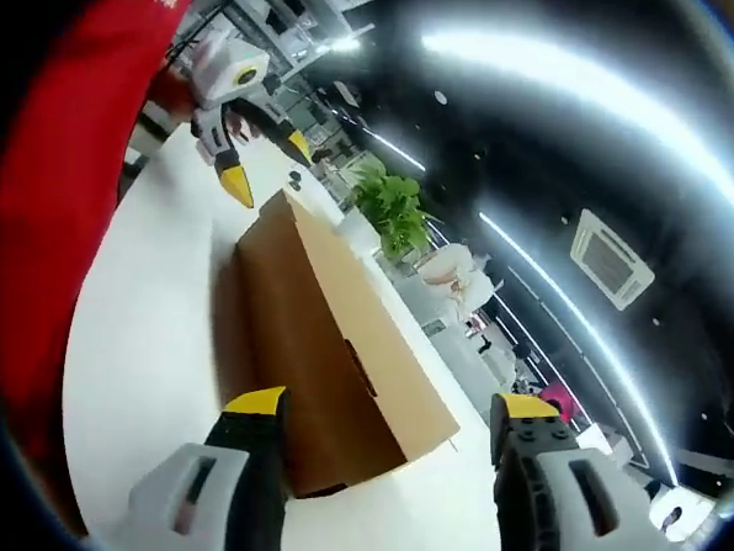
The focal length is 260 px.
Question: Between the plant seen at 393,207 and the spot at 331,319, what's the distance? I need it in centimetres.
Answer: 67.9 cm

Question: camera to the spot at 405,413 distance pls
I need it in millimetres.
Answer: 146 mm

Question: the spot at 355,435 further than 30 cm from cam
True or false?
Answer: False

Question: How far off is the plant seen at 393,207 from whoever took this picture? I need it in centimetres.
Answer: 79.2 cm

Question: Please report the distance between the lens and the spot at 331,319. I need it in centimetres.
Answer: 16.7 cm

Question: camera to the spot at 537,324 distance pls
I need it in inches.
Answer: 160.7 in

